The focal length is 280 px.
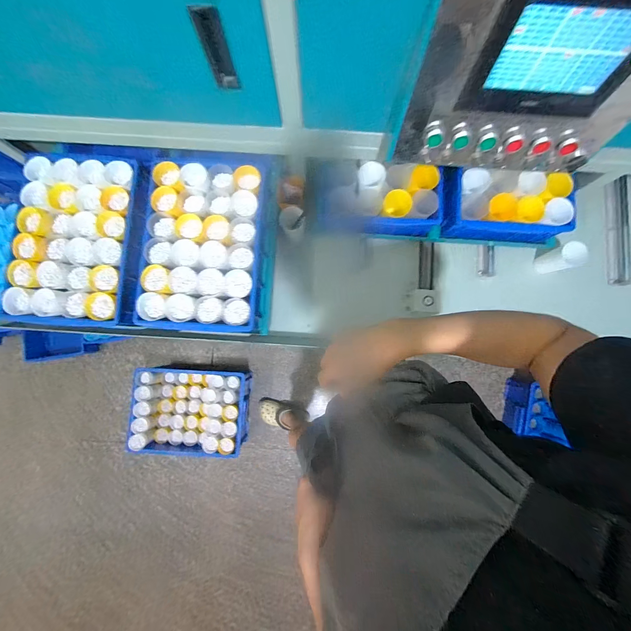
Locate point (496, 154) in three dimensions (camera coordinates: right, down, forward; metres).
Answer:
(0.330, -0.293, 0.504)

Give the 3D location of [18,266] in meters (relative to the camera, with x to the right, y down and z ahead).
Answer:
(-0.684, -0.114, 0.637)

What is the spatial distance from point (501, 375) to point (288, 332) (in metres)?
0.51

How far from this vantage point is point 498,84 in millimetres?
389

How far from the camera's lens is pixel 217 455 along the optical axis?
1150 mm

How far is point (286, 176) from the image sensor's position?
707mm

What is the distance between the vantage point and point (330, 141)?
1.984ft

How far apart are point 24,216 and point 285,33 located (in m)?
0.71

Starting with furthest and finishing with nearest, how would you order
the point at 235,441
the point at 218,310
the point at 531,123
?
the point at 235,441
the point at 218,310
the point at 531,123

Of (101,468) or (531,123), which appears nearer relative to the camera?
(531,123)

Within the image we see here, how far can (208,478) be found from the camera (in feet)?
4.27

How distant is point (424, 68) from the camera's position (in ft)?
1.28

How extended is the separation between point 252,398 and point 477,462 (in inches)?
46.93

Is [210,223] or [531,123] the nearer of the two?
[531,123]

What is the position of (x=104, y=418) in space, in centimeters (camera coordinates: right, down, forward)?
(-103.4, 50.4, 135.3)

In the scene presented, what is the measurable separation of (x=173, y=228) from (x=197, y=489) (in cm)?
123.1

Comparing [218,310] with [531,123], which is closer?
[531,123]

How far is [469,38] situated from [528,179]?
0.43 meters

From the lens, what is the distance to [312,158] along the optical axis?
65.5 centimetres

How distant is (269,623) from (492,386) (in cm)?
155.1

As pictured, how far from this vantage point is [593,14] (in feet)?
1.05

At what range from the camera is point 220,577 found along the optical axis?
1.33m

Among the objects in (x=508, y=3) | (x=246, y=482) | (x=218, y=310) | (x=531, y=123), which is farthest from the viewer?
(x=246, y=482)
